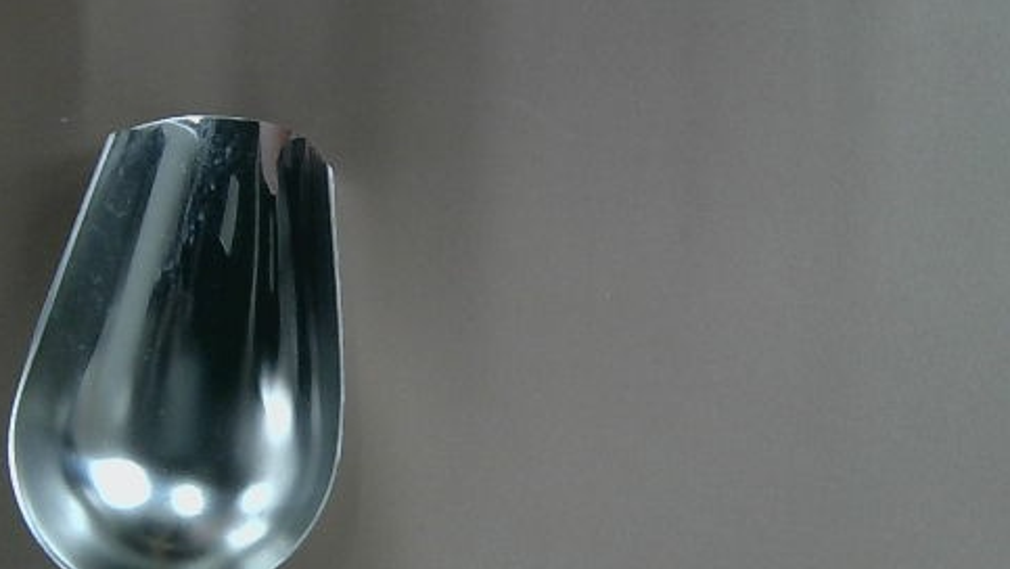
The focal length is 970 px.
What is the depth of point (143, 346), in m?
0.29
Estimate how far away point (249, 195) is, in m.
0.30
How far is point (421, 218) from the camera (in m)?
0.32
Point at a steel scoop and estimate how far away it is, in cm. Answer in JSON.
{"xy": [178, 423], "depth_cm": 29.0}
